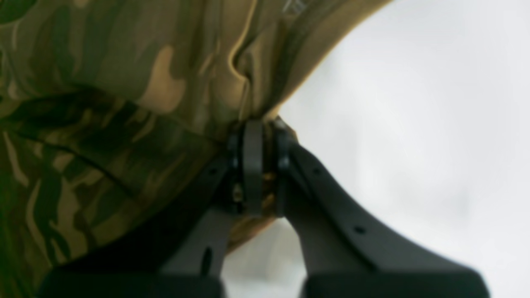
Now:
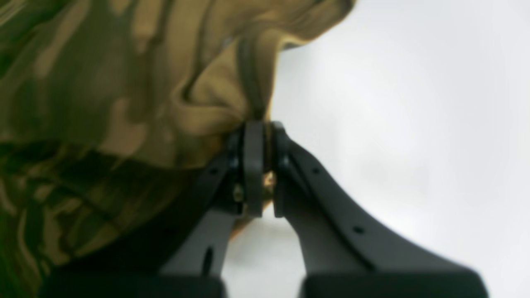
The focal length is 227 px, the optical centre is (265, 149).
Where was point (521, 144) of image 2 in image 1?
out of view
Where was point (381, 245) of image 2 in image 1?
on the gripper
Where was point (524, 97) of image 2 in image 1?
out of view
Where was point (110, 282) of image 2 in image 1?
on the gripper
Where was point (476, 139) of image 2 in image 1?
out of view
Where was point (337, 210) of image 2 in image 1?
on the gripper
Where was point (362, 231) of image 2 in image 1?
on the gripper
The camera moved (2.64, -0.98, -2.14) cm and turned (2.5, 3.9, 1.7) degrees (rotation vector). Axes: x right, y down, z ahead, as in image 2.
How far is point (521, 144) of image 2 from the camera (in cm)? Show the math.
Match in image 1: out of view, so can't triangulate
Depth ≈ 17.9 cm
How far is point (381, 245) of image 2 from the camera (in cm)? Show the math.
Match in image 1: it moves with the camera, so can't triangulate
Depth ≈ 5.5 cm
